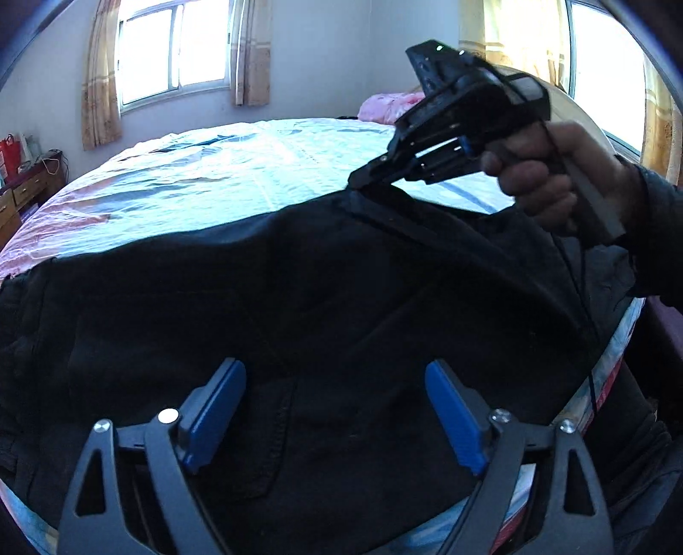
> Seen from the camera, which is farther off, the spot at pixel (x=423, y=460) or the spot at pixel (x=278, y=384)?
The spot at pixel (x=278, y=384)
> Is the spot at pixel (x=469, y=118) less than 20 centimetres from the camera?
Yes
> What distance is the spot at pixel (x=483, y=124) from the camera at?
13.0 centimetres
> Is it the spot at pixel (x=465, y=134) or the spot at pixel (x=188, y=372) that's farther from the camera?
The spot at pixel (x=465, y=134)
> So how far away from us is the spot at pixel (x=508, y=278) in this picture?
15.7 centimetres
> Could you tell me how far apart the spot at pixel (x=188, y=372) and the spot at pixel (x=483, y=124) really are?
22.8 centimetres
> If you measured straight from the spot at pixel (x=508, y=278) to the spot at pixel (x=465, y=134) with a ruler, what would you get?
10.7 centimetres
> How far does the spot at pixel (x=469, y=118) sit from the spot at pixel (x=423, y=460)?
19.5 centimetres
